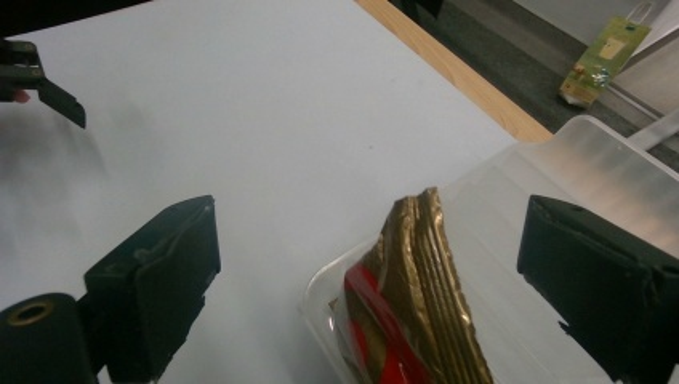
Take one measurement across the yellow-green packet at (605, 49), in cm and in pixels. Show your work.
Real size ~ 11.9 cm
Edges: (595, 41), (623, 64)
Apparent size = sqrt((623 - 595)**2 + (64 - 41)**2) = 36 px
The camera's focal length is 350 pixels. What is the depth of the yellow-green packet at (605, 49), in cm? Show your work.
Distance from the camera = focal length * real size / apparent size = 350 * 11.9 / 36 = 115.7 cm
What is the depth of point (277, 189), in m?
0.307
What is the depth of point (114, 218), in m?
0.291
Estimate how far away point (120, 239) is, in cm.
28.0
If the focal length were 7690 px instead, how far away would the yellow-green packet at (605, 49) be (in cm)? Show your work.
Distance from the camera = focal length * real size / apparent size = 7690 * 11.9 / 36 = 2542.0 cm
